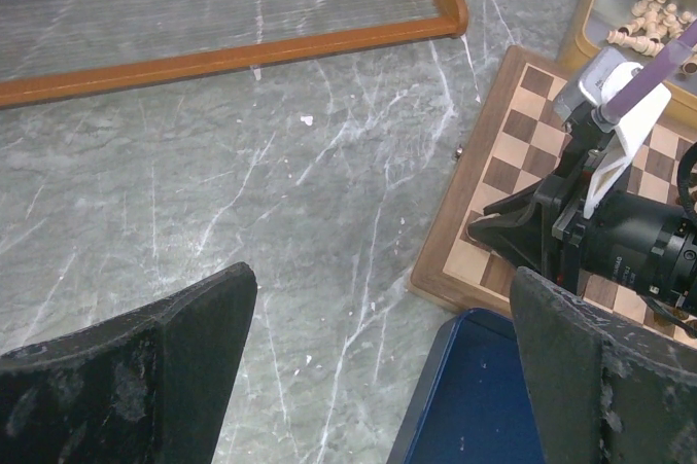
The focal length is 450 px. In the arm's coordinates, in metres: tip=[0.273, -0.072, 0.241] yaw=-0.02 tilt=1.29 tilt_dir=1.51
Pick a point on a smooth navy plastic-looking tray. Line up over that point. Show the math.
Smooth navy plastic-looking tray: pixel (468, 392)
Where the gripper would land: (343, 350)
Error right in the picture ≈ 0.105 m
Error up in the picture ≈ -0.030 m
Picture right, in the arm's axes = (cos(yaw), sin(yaw)) = (cos(-0.02), sin(-0.02)) = (1.000, -0.020)
Picture up, in the arm's axes = (-sin(yaw), cos(yaw)) = (0.020, 1.000)
Move = error right × picture right + error up × picture up = 0.105 × (1.000, -0.020) + (-0.030) × (0.020, 1.000) = (0.104, -0.032) m
Target = tip + move = (0.273, -0.072) + (0.104, -0.032) = (0.377, -0.104) m
Length of the move = √(0.104² + (-0.032)²) = 0.109 m
Lined up before moving (within 0.02 m)? 0.109 ≥ 0.02, so no
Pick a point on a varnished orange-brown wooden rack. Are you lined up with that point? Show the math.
Varnished orange-brown wooden rack: pixel (221, 61)
Where the gripper would land: (343, 350)
Error right in the picture ≈ -0.133 m
Error up in the picture ≈ 0.259 m
Picture right, in the arm's axes = (cos(yaw), sin(yaw)) = (cos(-0.02), sin(-0.02)) = (1.000, -0.020)
Picture up, in the arm's axes = (-sin(yaw), cos(yaw)) = (0.020, 1.000)
Move = error right × picture right + error up × picture up = -0.133 × (1.000, -0.020) + 0.259 × (0.020, 1.000) = (-0.128, 0.262) m
Target = tip + move = (0.273, -0.072) + (-0.128, 0.262) = (0.145, 0.190) m
Length of the move = √((-0.128)² + 0.262²) = 0.292 m
Lined up (within 0.02 m)? 0.292 ≥ 0.02, so no
